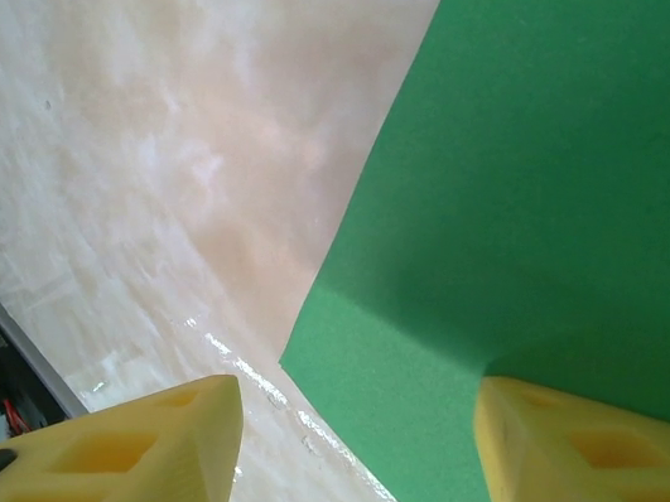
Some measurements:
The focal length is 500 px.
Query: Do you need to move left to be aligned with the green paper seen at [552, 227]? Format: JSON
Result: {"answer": false}
